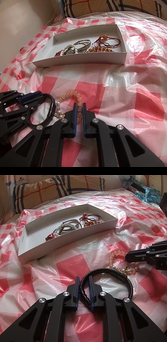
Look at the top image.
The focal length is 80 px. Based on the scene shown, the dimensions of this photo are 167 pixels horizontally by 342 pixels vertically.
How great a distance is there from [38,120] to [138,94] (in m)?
0.179

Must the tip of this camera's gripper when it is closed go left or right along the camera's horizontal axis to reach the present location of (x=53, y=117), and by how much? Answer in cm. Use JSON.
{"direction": "left", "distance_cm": 4.7}

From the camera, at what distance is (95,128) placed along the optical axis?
7.2 centimetres

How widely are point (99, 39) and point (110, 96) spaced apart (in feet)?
0.597

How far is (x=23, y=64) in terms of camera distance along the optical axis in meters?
0.297

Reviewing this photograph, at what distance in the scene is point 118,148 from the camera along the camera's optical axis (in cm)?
5.0

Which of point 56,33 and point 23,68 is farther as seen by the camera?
point 56,33

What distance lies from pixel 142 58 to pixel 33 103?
250mm

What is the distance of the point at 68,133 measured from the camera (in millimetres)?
65

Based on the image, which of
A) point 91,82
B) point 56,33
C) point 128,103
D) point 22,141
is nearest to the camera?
point 22,141

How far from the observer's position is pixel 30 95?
0.144 meters

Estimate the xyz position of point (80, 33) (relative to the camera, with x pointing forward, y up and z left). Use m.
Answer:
(0.285, 0.208, 0.009)

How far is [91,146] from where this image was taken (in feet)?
0.241

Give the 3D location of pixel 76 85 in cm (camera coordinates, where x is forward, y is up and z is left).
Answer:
(15.5, -0.4, 1.3)

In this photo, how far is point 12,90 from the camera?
13.5cm

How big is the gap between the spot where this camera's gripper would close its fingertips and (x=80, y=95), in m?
0.022

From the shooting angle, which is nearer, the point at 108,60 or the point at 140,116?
the point at 140,116

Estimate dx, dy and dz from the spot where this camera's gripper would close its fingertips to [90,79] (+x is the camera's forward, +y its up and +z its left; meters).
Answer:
(0.028, 0.050, -0.018)

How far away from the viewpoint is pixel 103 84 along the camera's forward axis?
0.140 metres

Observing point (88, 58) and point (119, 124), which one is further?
point (88, 58)

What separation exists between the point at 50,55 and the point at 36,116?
0.768 ft

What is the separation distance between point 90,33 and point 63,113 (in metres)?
0.300

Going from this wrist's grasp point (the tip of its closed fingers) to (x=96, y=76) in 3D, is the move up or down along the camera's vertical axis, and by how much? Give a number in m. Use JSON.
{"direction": "up", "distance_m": 0.055}

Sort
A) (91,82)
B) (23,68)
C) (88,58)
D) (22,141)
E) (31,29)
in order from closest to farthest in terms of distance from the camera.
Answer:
(22,141) → (91,82) → (88,58) → (23,68) → (31,29)

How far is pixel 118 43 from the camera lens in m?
0.200

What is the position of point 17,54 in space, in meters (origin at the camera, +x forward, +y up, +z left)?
(0.471, 0.256, 0.566)

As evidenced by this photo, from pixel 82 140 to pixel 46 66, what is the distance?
233 mm
